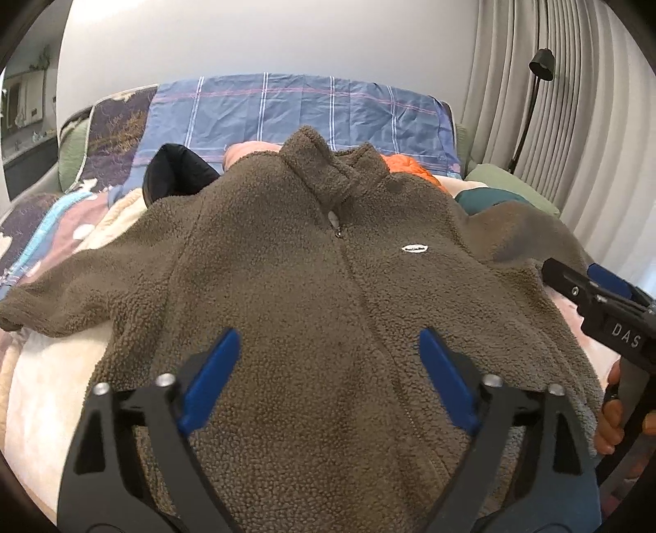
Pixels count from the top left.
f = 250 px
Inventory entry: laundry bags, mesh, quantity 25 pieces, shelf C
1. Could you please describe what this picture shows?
A brown fleece jacket with a zip is spread over a pile of fabrics, with a gripper's black and blue jaws in front and a pale curtain behind.
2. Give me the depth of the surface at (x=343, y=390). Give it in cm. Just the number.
17.9
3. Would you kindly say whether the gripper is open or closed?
It is open.
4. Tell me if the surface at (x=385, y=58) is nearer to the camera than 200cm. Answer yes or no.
yes
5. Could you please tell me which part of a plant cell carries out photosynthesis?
The chloroplast
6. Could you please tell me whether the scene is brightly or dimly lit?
The scene is brightly lit, with soft, even light.
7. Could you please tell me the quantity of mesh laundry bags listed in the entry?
25 pieces
